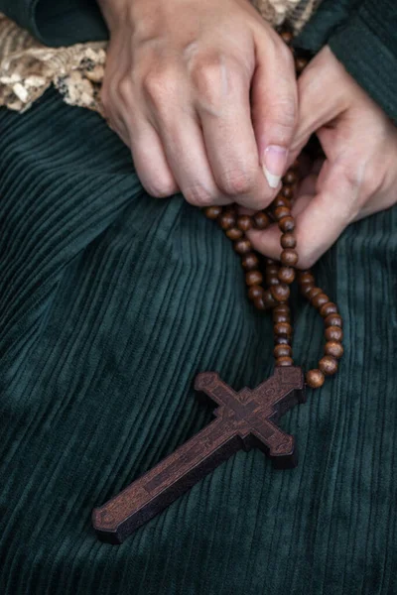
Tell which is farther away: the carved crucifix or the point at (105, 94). It would be the point at (105, 94).
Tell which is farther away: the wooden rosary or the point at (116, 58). It would be the point at (116, 58).
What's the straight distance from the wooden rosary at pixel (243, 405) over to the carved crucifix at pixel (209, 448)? About 3.1 cm apart.
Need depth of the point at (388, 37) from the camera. Roughly 56.9 cm.
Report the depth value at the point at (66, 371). Its depth is about 50.9 cm.
